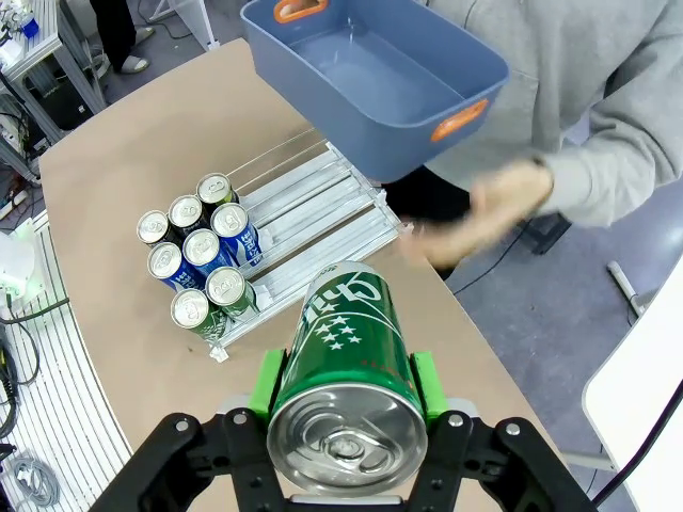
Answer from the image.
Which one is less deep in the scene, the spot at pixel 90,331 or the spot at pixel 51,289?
the spot at pixel 90,331
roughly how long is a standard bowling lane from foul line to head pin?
About 18.3 m (60 ft)
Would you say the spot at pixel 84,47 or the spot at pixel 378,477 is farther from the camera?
the spot at pixel 84,47
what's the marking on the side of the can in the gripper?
It has a cluster of white stars below some white lettering.
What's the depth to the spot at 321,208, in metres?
0.659 m
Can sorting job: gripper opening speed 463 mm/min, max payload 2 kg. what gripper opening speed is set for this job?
The gripper opening speed is set to 463 mm/min.
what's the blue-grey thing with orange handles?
It's an empty plastic storage bin.
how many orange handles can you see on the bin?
There are two orange handles on the bin.
